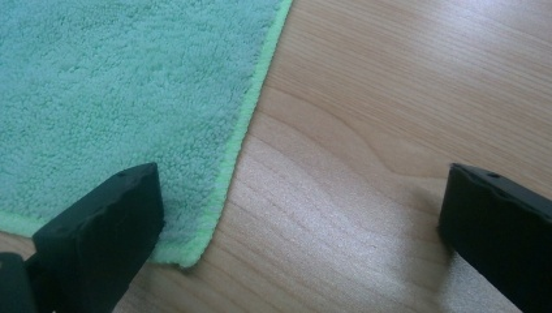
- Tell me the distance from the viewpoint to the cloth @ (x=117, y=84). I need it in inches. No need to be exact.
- 4 inches
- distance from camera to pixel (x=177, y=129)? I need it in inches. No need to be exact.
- 4 inches
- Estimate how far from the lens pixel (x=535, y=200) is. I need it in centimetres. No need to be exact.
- 6 centimetres
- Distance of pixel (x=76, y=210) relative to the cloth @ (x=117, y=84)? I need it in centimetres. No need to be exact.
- 7 centimetres
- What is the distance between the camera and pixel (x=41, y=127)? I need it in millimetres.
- 101 millimetres
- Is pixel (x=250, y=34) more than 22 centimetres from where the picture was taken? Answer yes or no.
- no
